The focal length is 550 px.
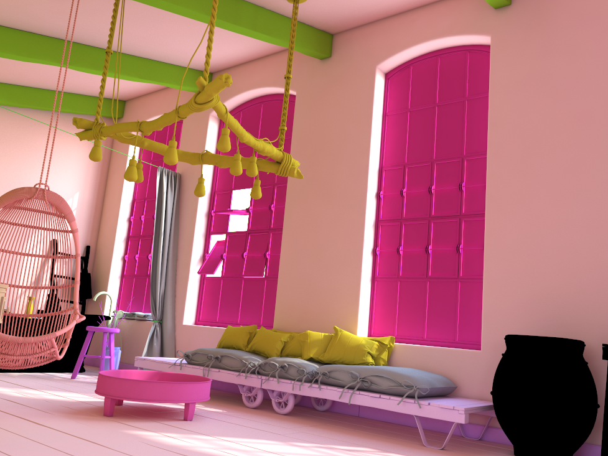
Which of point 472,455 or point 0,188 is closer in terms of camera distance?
point 472,455

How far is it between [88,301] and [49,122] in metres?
2.69

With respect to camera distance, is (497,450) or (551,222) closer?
(497,450)

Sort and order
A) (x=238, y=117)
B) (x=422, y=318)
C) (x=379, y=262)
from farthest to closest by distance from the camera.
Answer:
1. (x=238, y=117)
2. (x=379, y=262)
3. (x=422, y=318)

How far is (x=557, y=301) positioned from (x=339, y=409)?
2.24 metres

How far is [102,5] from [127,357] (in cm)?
453

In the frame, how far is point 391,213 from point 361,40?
199 centimetres

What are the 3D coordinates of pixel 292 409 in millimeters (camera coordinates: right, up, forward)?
(-108, -1738, 5275)

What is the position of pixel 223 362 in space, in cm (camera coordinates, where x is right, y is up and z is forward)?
(-78, -131, 534)

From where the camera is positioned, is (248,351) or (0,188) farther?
(0,188)

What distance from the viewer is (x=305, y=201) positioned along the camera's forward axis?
6.13 meters

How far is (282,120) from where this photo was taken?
5.02 metres

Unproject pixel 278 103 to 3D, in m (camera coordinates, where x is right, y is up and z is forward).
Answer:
(-0.32, 1.58, 7.02)

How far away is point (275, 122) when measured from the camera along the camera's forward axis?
6.98 m

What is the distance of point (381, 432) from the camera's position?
4.35 metres

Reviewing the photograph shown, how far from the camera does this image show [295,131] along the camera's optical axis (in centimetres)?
644

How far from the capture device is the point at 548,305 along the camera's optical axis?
4.35 m

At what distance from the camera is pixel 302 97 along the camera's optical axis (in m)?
6.49

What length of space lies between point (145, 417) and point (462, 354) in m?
2.62

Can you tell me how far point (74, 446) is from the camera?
9.86ft

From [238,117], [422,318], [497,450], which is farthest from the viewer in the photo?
[238,117]

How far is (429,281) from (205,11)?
3.18 meters

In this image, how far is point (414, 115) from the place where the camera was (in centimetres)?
575
